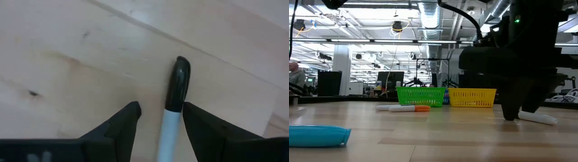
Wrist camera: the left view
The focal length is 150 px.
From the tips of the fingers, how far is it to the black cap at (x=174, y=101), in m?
0.019 m.
